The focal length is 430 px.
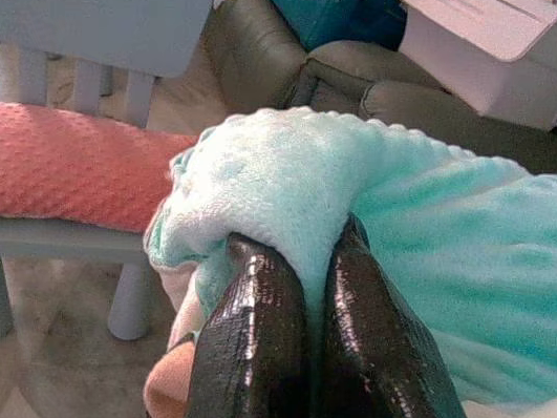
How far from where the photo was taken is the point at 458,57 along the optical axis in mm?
925

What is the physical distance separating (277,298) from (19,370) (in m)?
0.953

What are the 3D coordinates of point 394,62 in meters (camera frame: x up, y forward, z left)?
(0.336, 0.976, -0.267)

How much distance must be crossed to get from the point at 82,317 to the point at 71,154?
1.327 ft

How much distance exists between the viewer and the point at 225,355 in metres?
0.061

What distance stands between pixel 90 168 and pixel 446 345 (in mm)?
691

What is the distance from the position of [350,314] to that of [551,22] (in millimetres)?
906

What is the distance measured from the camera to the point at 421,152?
5.33 inches

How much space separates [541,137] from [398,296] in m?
1.119

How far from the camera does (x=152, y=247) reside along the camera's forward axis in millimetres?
124

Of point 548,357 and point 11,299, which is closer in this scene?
point 548,357

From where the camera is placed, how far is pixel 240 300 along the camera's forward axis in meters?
0.066

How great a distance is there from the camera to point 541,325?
0.109 meters

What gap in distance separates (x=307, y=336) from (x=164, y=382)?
0.128 feet

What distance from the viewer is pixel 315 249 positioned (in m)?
0.076

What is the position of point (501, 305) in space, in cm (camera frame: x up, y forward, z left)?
(-2.5, 11.3, -5.9)

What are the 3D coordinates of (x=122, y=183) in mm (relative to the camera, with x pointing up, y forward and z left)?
(43, 705, 261)

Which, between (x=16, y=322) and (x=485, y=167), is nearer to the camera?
(x=485, y=167)

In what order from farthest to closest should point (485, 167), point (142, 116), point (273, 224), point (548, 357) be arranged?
point (142, 116)
point (485, 167)
point (548, 357)
point (273, 224)

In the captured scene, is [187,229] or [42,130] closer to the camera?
[187,229]

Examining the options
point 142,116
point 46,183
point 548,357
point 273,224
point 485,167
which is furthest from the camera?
point 142,116

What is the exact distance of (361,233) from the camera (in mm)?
85

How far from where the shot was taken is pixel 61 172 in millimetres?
670
